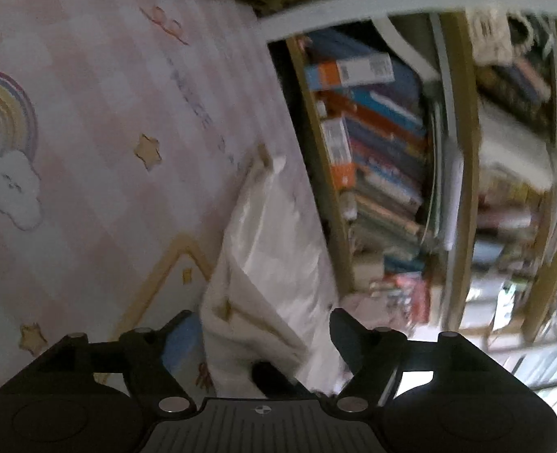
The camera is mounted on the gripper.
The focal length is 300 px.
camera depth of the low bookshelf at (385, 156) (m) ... 0.577
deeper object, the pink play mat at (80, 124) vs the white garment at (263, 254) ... white garment
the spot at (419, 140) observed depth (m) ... 0.541
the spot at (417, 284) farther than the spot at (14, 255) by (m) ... 0.652
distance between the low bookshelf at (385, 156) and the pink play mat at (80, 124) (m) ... 0.554
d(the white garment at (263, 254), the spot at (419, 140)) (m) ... 0.413
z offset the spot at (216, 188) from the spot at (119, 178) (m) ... 0.101
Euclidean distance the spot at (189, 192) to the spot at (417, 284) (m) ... 0.708
